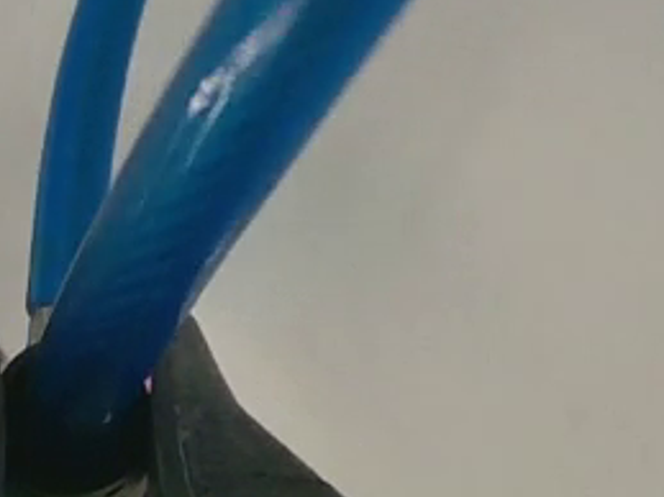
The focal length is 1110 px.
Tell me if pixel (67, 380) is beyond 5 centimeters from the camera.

Yes.

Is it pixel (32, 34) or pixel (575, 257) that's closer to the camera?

Pixel (575, 257).

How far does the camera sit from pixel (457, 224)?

38.8 centimeters.

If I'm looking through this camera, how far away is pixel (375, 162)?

41.9 centimeters.

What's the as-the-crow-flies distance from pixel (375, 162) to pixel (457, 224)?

4.6 centimeters.

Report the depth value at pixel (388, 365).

39.2 centimeters.

